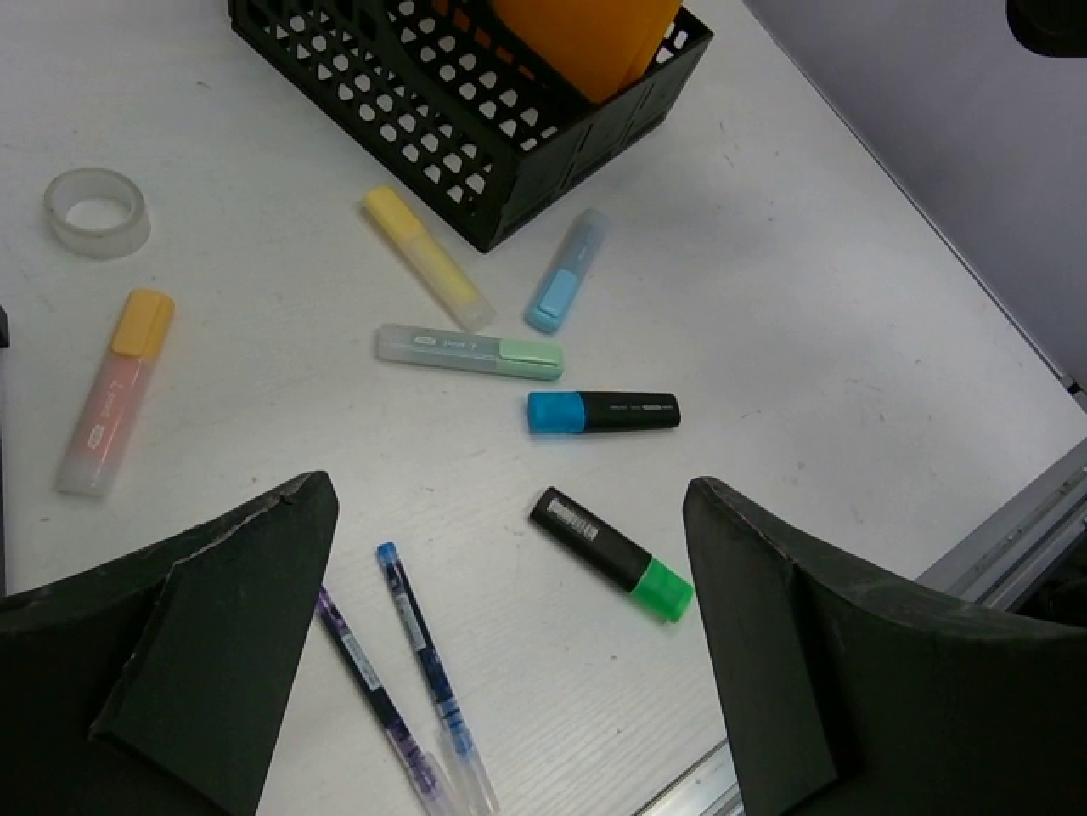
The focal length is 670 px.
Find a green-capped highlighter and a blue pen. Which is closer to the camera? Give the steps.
Green-capped highlighter: pixel (401, 344), depth ≈ 40.3 cm
Blue pen: pixel (552, 301), depth ≈ 44.7 cm
Depths: 40.3 < 44.7
Answer: green-capped highlighter
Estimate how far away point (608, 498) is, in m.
0.416
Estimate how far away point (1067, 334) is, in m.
0.655
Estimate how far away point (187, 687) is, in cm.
8.9
